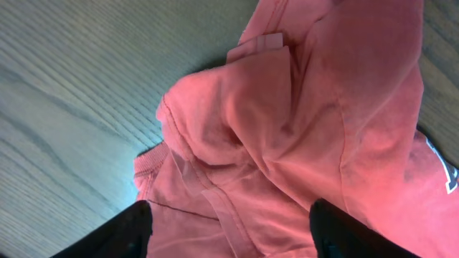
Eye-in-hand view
side shift to align with the cloth located at (x=290, y=132) (cm) ... right: 4.5
forward gap from the gripper tips along the gripper's axis to the cloth located at (x=290, y=132) (cm) ... 8.6
